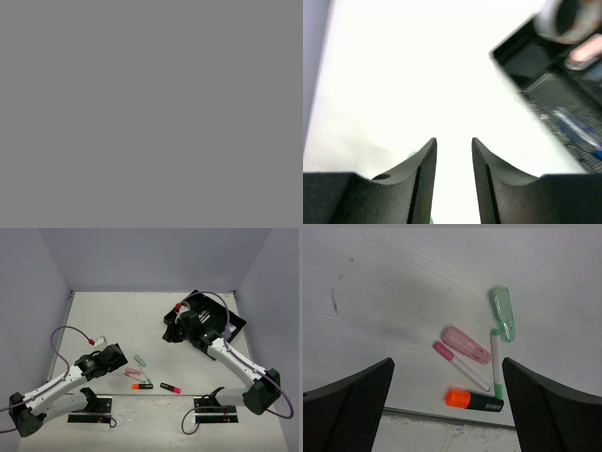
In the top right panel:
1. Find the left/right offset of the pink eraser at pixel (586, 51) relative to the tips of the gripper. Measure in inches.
It's 8.1 inches to the right.
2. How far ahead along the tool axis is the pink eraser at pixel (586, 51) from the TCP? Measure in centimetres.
That'd be 18.0 centimetres.
